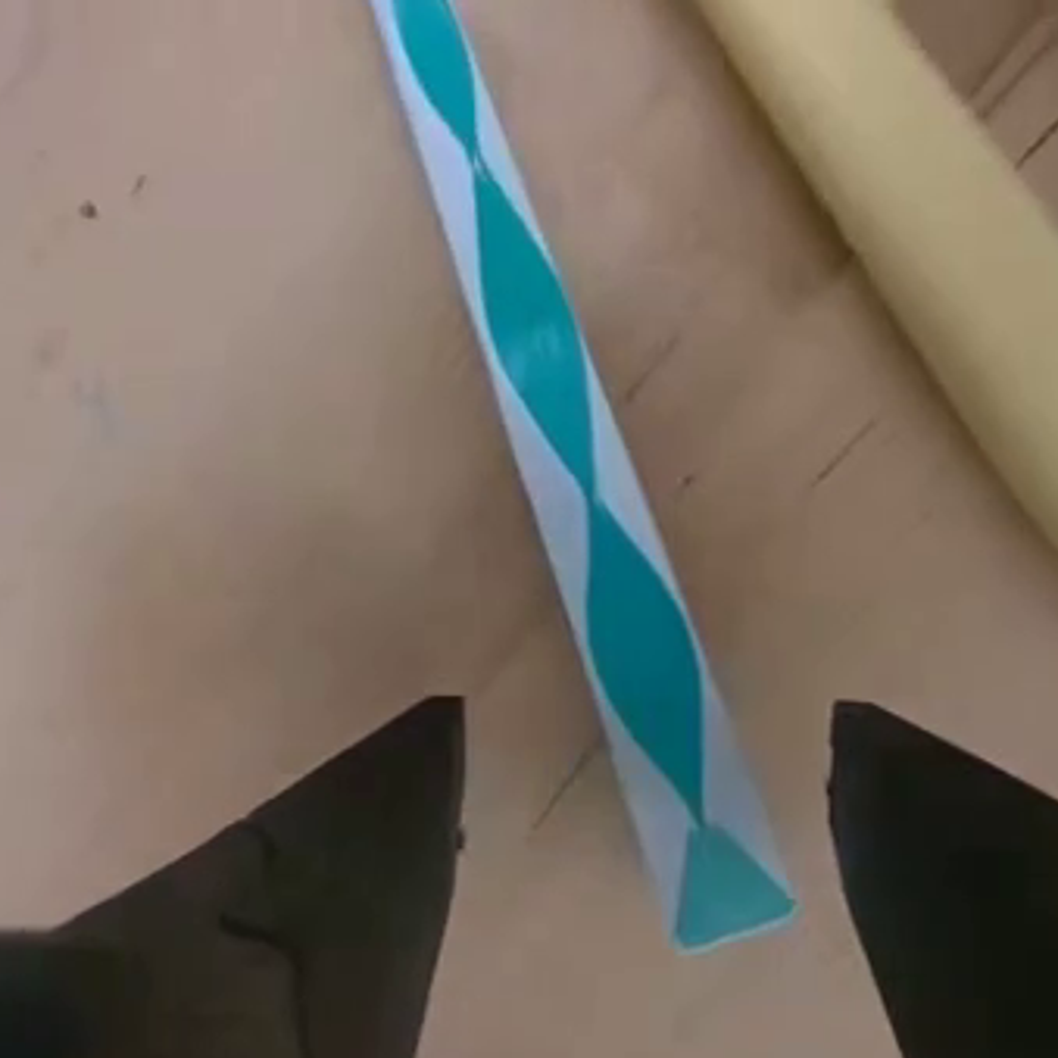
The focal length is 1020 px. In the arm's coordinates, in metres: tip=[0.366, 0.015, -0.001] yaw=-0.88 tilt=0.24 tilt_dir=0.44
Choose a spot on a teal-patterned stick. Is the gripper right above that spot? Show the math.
Teal-patterned stick: at (688, 791)
Spot straight below the gripper: (663, 742)
Error right in the picture ≈ 0.003 m
Error up in the picture ≈ -0.005 m
Picture right, in the arm's axes = (cos(yaw), sin(yaw)) = (cos(-0.88), sin(-0.88)) = (0.637, -0.771)
Picture up, in the arm's axes = (-sin(yaw), cos(yaw)) = (0.771, 0.637)
Move = error right × picture right + error up × picture up = 0.003 × (0.637, -0.771) + (-0.005) × (0.771, 0.637) = (-0.002, -0.005) m
New position = tip + move = (0.366, 0.015) + (-0.002, -0.005) = (0.364, 0.010) m
Length of the move = √((-0.002)² + (-0.005)²) = 0.005 m
Lined up (within 0.02 m)? 0.005 < 0.02, so yes
